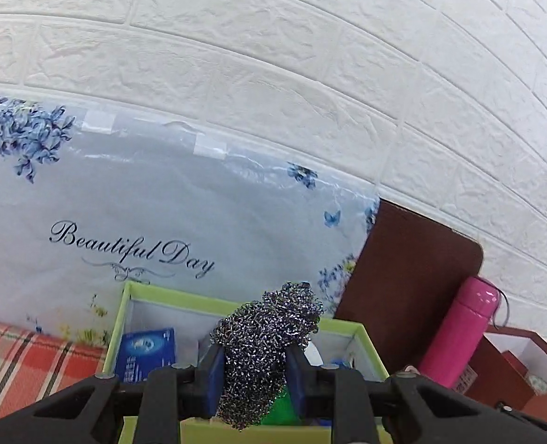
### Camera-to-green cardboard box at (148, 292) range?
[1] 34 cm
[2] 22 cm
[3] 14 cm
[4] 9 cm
1

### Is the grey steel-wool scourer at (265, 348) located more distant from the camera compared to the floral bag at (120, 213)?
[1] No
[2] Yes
1

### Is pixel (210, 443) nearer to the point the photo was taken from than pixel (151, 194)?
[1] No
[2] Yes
2

